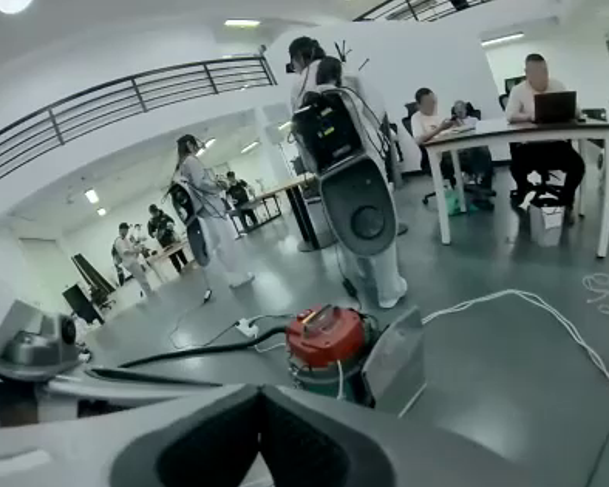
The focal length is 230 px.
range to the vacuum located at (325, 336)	64.4 centimetres
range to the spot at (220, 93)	400.8 centimetres
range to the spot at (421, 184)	349.9 centimetres
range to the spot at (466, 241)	167.0 centimetres
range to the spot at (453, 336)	96.7 centimetres
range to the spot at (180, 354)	143.7 centimetres
